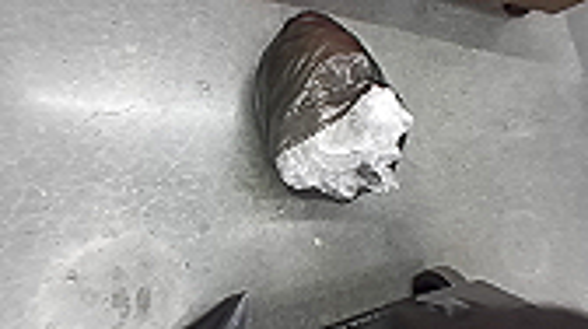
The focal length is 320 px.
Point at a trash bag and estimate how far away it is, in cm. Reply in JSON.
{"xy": [334, 120], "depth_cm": 50.6}
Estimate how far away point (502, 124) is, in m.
1.110
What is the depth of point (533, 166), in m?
1.149
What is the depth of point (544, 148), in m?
1.191
